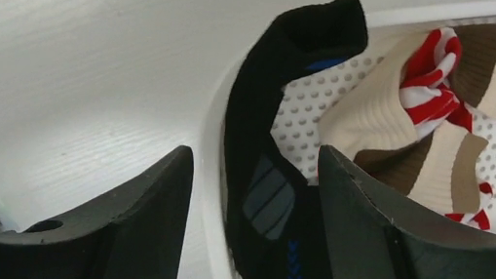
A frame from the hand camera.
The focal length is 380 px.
Checking alignment with the sock at 276,228: does the arm go left or right?

For the sock at 276,228, it's right.

How much does the wrist need to advance for the fingertips to be even with the sock at 276,228? Answer in m.

About 0.028 m, forward only.

